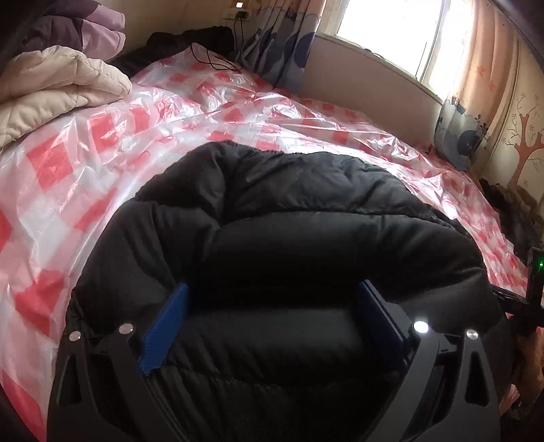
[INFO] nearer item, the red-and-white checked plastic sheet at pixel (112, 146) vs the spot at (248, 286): spot at (248, 286)
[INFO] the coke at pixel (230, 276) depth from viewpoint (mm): Not visible.
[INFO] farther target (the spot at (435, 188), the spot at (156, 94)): spot at (435, 188)
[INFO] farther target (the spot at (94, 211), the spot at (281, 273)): spot at (94, 211)
